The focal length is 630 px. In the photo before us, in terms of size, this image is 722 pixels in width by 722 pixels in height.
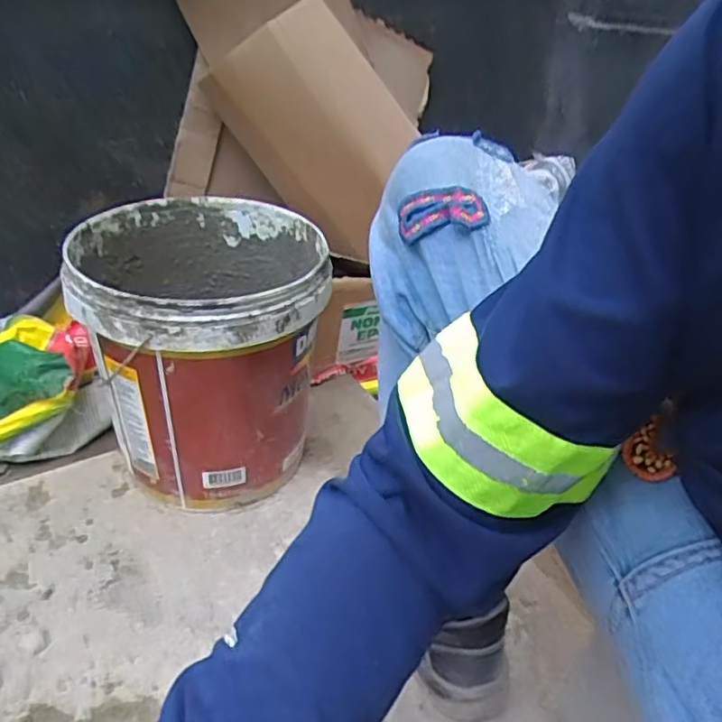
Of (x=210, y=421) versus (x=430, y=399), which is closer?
(x=430, y=399)

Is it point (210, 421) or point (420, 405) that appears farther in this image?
point (210, 421)

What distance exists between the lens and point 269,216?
2.751ft

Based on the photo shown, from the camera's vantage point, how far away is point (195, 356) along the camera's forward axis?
65.3 cm

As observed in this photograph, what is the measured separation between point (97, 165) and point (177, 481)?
1.801ft

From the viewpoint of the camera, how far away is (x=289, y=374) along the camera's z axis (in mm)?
751

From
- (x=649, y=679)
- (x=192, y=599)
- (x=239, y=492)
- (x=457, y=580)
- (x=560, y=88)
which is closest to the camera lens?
(x=649, y=679)

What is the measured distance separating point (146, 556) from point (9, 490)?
0.215 meters

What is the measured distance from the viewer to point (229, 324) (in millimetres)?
641

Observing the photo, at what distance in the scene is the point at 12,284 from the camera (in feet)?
3.319

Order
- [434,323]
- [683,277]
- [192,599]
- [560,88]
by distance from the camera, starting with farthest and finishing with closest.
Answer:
1. [560,88]
2. [192,599]
3. [434,323]
4. [683,277]

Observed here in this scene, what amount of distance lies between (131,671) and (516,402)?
51.8cm

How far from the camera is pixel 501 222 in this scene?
1.446 feet

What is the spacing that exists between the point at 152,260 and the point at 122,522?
0.341m

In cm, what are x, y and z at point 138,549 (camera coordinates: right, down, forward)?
(-26.6, 22.5, 75.9)

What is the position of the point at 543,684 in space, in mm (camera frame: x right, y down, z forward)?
(192, 339, 665)

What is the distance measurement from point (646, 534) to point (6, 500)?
30.36 inches

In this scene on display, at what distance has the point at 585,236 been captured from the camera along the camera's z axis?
0.263 m

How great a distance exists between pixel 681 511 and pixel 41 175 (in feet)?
3.240

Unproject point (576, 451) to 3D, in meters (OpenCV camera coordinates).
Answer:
(0.094, 0.040, 0.277)

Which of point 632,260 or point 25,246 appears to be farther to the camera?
point 25,246

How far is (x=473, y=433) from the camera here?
0.914 ft

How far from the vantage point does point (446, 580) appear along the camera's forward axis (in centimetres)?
30.4
